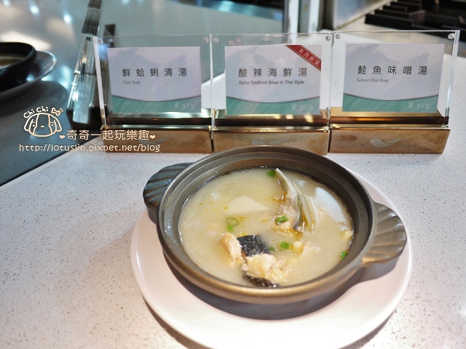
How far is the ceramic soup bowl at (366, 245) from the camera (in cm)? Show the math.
Endpoints: (155, 225), (403, 225)
Physical span ≈ 19.2 cm
Span in pixels = 403 - 155 = 248 px
Focal length ≈ 380 px
Depth = focal length * physical span / span in pixels = 380 * 19.2 / 248 = 29.4 cm
